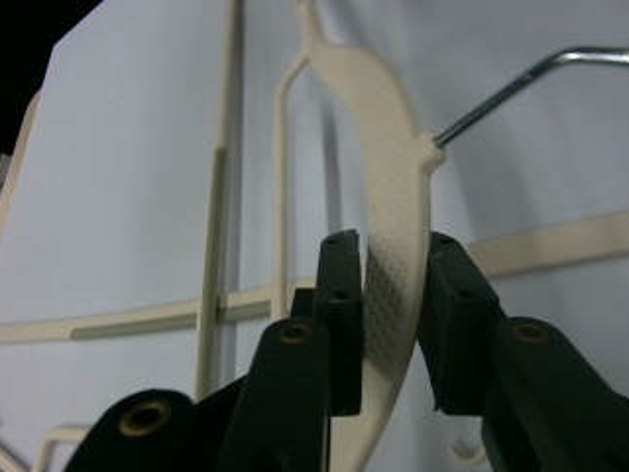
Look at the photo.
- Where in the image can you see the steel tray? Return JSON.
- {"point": null}
- Is the spot at column 71, row 427 or the metal hook the nearer one? Return JSON.
- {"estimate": "metal hook"}
- What's the distance between the spot at column 537, row 274 and the spot at column 537, row 229, in centimetres? Return JSON.
- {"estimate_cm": 1.4}
